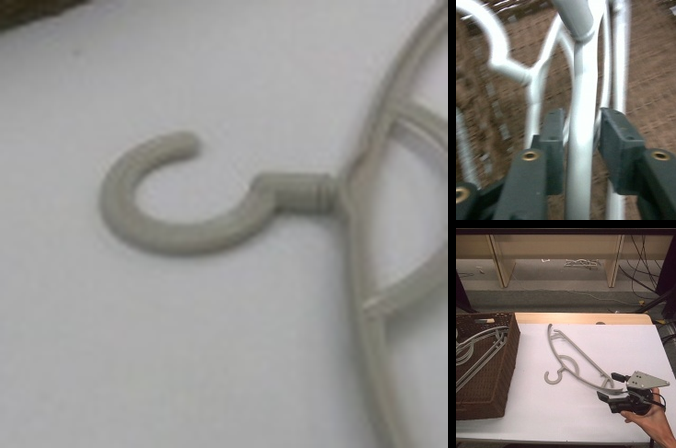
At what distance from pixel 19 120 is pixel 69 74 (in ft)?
0.12

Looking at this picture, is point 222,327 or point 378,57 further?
point 378,57

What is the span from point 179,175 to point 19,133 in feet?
0.23

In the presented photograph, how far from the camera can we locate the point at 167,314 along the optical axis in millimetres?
286

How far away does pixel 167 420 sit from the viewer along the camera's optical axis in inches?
10.09

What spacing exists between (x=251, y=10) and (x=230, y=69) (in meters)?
0.05

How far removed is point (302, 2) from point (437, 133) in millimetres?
129

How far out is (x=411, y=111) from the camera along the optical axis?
349 mm

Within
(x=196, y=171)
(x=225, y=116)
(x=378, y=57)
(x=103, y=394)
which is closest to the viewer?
(x=103, y=394)

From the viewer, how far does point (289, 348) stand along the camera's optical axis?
0.28m

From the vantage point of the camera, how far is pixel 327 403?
0.26m

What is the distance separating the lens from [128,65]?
1.305ft

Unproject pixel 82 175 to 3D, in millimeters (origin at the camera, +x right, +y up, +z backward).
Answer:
(-53, 18, -341)

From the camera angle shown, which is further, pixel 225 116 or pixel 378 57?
pixel 378 57

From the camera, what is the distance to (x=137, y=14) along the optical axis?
42.9cm

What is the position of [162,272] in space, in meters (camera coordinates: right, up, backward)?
(-0.020, -0.016, -0.300)

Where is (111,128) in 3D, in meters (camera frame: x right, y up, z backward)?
(-0.044, 0.037, -0.362)

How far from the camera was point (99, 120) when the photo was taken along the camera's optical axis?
36.7 centimetres

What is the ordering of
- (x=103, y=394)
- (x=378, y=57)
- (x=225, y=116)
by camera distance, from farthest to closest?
(x=378, y=57), (x=225, y=116), (x=103, y=394)

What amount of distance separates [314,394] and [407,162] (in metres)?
0.11

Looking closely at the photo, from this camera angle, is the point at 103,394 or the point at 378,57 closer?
the point at 103,394

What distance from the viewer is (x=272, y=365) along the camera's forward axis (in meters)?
0.27

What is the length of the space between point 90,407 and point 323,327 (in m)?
0.07
